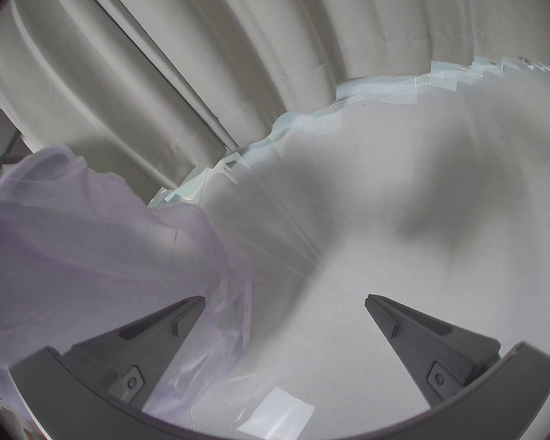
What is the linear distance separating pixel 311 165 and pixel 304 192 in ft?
0.190

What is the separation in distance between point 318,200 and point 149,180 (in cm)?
53.3

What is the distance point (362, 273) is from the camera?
0.161 meters

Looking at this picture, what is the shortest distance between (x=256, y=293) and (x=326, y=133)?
0.985 feet

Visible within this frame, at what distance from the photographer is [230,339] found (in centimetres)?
18.6

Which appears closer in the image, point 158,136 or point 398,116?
point 398,116

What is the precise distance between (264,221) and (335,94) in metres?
0.287

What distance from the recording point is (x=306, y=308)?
172 millimetres

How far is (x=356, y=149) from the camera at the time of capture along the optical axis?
24.6 centimetres

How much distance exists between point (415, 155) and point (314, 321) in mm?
255

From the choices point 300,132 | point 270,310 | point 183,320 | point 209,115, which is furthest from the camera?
point 300,132

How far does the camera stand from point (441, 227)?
0.136 metres

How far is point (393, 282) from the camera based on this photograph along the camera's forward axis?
14.1 centimetres

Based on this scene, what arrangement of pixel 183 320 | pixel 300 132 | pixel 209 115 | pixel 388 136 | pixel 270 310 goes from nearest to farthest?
pixel 183 320, pixel 270 310, pixel 388 136, pixel 209 115, pixel 300 132

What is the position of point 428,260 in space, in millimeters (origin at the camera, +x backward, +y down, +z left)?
(-132, 43, -152)

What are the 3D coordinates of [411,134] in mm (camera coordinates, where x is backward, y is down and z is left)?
(-207, -135, -218)

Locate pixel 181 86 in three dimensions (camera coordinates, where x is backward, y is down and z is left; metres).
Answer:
(-0.232, -0.232, 0.167)

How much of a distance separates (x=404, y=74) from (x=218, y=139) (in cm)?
42.7

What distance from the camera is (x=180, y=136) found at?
298 millimetres

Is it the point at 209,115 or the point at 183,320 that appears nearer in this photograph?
the point at 183,320

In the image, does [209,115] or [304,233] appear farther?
[209,115]

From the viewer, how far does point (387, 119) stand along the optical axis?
0.245m

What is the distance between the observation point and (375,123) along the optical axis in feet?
0.836
